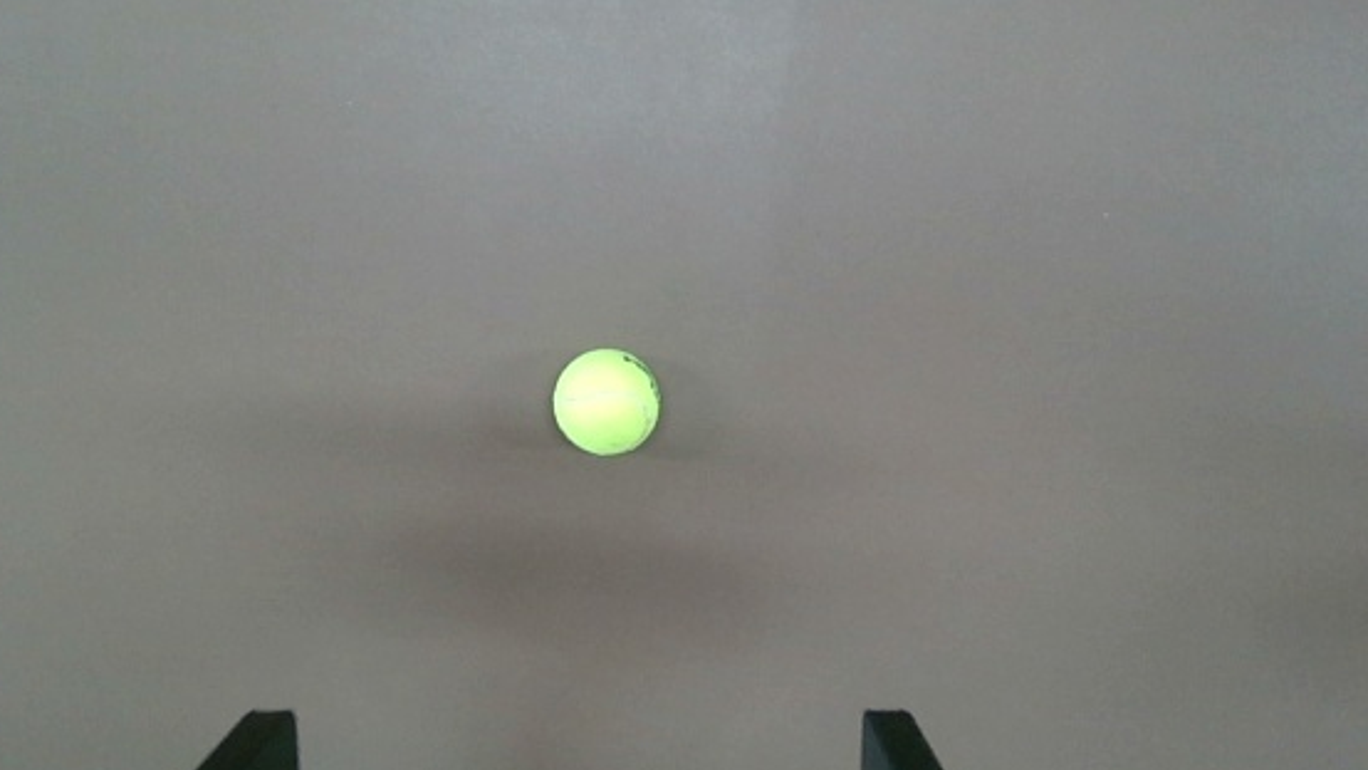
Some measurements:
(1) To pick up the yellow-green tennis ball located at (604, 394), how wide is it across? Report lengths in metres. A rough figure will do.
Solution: 0.06 m
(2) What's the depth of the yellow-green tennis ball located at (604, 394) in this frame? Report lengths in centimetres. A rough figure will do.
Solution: 58 cm
